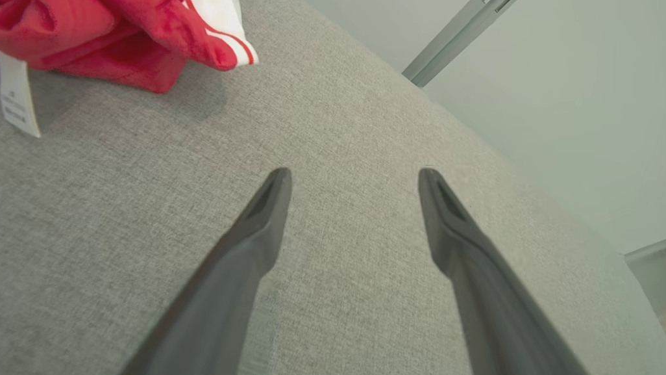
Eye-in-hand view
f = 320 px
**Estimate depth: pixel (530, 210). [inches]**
That's 15.2 inches.

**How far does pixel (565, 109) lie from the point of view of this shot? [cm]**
71.6 centimeters.

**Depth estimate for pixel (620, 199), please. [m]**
About 0.877 meters from the camera.

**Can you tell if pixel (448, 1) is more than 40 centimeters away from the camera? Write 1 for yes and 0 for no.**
1

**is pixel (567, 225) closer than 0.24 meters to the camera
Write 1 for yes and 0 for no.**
0

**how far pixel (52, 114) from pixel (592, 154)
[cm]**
Roughly 103.9 centimeters in a straight line.

